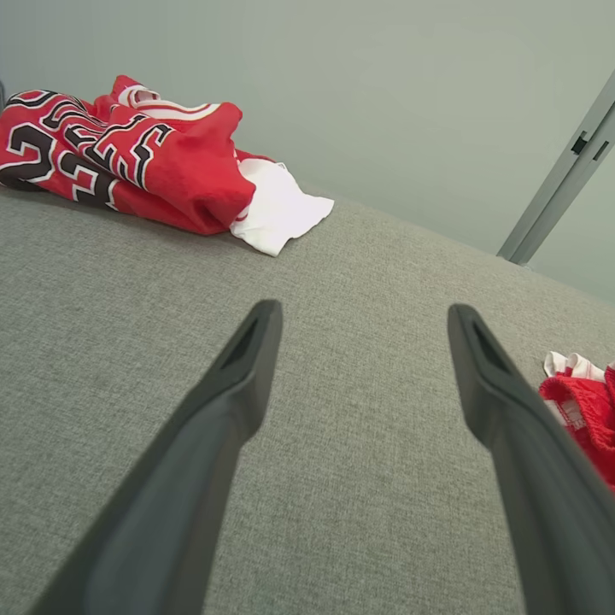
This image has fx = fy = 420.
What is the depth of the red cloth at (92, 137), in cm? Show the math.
True size ~ 16.3 cm
Endpoints: (1, 115), (240, 173)
Size in the image = sqrt((240 - 1)**2 + (173 - 115)**2) = 246 px
Distance from the camera = focal length * true size / size in the image = 420 * 16.3 / 246 = 27.8 cm
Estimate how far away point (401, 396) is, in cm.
24.8
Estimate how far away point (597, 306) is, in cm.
44.6
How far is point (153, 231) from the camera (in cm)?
28.5
